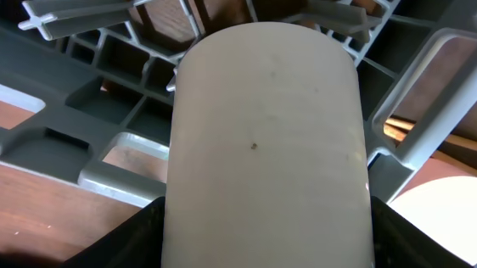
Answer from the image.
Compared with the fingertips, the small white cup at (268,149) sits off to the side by 3 mm to the right.
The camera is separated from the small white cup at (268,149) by 68 mm.
